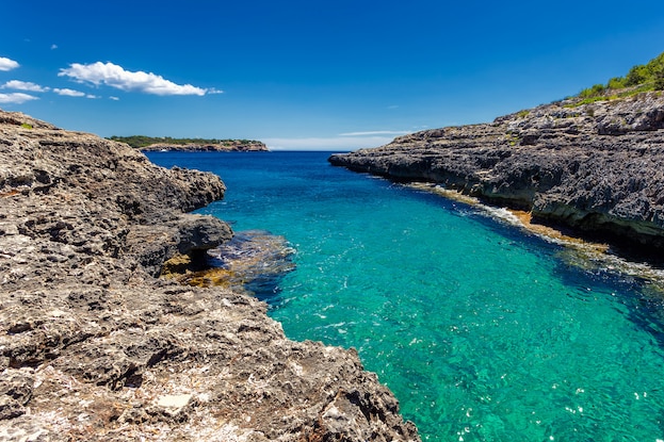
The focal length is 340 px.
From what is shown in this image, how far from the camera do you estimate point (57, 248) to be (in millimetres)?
7990

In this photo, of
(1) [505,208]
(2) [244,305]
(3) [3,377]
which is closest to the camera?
(3) [3,377]

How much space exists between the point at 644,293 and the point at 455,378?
11.8 meters

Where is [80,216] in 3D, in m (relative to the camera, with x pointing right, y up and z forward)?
(-7.21, 0.12, 9.83)

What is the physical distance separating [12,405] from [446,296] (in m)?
15.0

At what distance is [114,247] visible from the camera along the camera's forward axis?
402 inches

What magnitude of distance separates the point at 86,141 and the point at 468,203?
36.3 metres

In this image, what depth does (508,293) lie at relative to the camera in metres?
16.2

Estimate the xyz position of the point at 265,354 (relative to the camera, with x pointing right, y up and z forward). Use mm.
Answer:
(-1179, -2378, 6119)

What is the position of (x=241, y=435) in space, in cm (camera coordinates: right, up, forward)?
(-120, -283, 454)

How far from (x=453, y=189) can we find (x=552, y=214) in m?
24.1

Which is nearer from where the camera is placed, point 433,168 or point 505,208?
point 505,208

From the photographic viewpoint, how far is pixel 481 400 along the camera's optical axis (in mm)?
9678

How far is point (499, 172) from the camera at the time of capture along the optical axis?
3828 cm

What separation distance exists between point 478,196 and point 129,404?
1727 inches

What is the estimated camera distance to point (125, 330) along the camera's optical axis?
6.13 meters

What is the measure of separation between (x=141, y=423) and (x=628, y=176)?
28.0 m

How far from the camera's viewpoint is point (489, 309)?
14.7m

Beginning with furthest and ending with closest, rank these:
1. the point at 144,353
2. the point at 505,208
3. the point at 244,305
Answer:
the point at 505,208, the point at 244,305, the point at 144,353

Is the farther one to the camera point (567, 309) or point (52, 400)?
point (567, 309)

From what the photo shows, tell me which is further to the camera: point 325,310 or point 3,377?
point 325,310

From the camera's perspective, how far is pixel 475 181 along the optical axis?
4300cm

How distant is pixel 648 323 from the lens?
1346cm
